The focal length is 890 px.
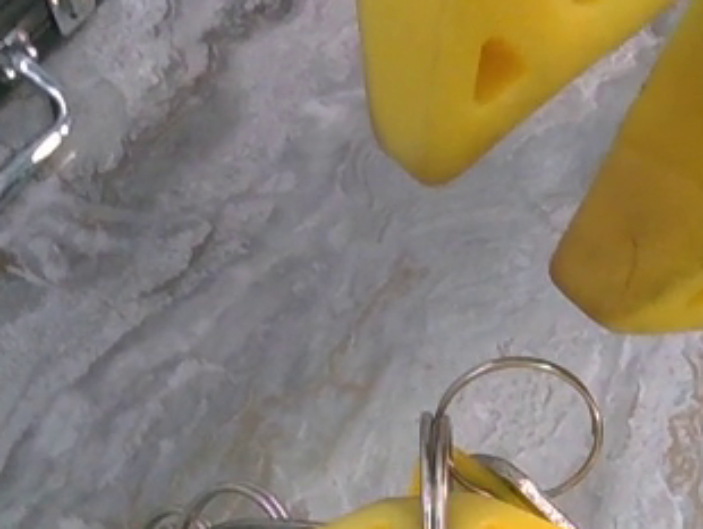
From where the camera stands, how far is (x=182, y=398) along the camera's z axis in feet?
1.015

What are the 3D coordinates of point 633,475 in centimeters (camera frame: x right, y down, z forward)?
(8.8, 6.6, 27.5)

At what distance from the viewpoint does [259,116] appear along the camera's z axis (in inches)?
15.49

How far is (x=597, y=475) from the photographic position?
0.908 ft

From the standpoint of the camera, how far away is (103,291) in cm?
34.1

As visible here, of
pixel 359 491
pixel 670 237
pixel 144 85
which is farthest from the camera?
pixel 144 85

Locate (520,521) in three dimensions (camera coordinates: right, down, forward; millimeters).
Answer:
(16, 24, 83)

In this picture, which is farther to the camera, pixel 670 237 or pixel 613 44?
pixel 670 237

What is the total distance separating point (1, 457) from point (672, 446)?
0.713ft

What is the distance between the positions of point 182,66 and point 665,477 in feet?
0.915

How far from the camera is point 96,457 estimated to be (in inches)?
11.76

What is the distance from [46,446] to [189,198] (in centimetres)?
11.3

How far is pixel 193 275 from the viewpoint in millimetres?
342

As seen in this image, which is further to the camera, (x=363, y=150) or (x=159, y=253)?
(x=363, y=150)

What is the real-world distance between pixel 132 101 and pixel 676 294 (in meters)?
0.348

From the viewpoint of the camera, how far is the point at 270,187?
0.367 meters

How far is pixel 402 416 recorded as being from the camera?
11.68 inches
